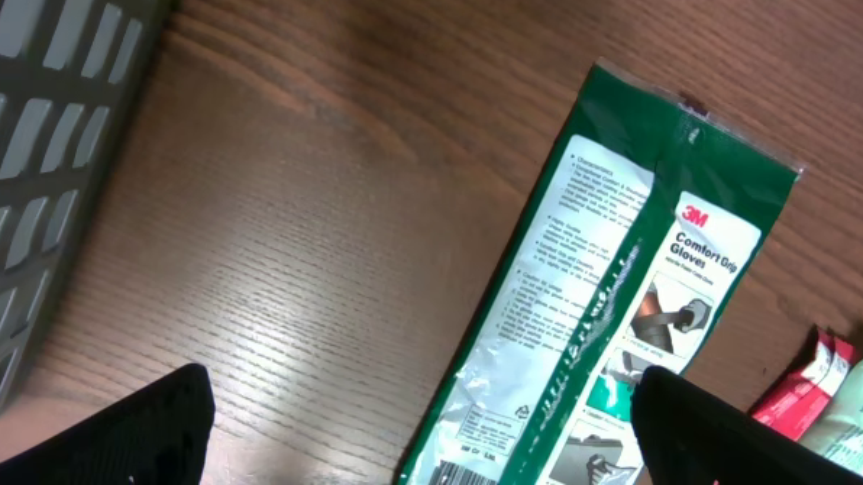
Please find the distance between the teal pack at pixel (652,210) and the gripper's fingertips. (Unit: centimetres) 20.9
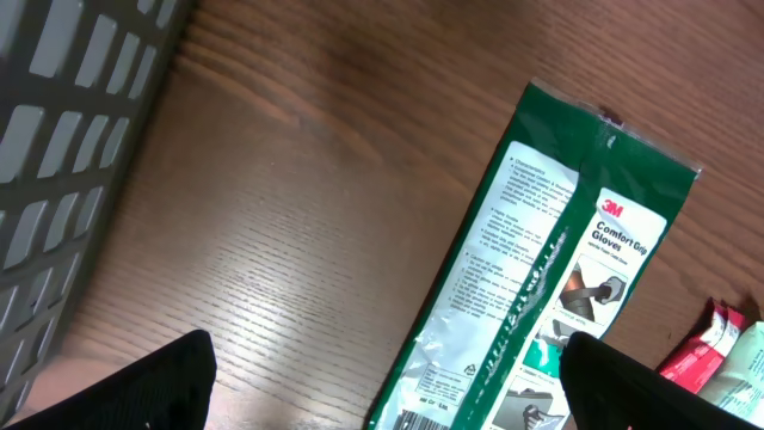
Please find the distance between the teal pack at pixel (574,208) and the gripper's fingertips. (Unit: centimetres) 20.8
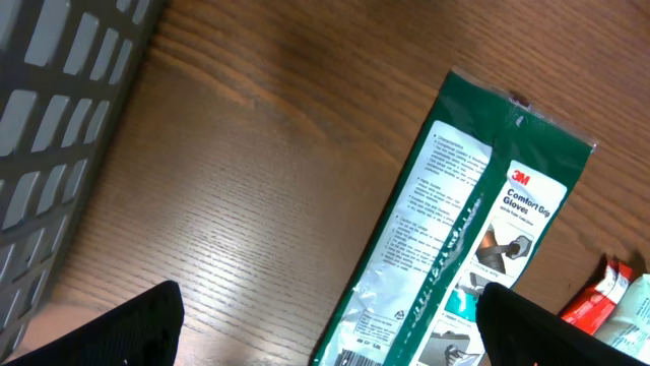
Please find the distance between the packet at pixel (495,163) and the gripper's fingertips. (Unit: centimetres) 21.2
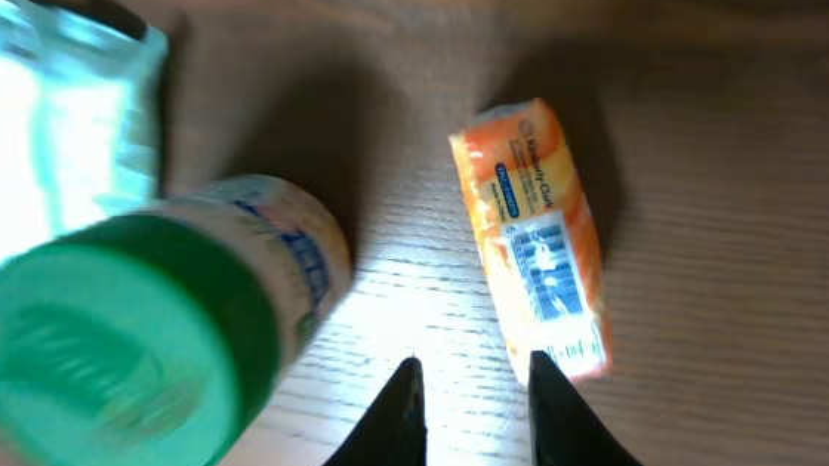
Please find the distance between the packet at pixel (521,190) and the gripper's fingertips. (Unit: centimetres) 5.1
